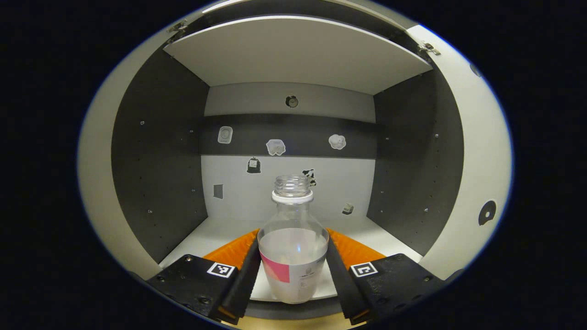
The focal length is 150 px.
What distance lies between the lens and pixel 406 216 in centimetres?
22.9

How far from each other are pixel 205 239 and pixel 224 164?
0.215 metres

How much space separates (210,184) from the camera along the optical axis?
34.3 centimetres

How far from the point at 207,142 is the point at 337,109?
34.9 cm

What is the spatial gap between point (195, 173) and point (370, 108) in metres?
0.508

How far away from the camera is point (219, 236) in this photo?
0.277 m

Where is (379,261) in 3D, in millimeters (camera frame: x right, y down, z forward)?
(55, 68, 63)

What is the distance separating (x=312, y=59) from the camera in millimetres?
213

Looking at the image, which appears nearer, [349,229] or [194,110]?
[194,110]

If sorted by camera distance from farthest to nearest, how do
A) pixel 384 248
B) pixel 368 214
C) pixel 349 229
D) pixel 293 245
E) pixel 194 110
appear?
pixel 368 214
pixel 349 229
pixel 194 110
pixel 384 248
pixel 293 245

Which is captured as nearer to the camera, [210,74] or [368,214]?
[210,74]

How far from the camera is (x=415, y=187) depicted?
21.4 cm

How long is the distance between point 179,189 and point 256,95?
30.5cm

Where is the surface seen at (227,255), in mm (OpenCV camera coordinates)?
(-49, 75, 83)

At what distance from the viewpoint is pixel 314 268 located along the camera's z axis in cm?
8.9

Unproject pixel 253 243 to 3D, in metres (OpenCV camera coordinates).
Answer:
(-0.034, 0.075, 0.108)

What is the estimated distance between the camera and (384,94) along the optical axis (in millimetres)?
293

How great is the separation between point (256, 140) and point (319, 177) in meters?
0.185

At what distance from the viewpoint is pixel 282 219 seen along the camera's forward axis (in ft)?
0.345

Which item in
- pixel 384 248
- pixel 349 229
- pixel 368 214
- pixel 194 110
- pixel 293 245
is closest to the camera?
pixel 293 245

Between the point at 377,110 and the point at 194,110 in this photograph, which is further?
the point at 377,110

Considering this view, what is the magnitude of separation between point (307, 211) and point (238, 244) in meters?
0.068

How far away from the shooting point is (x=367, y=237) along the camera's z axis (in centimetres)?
28.6
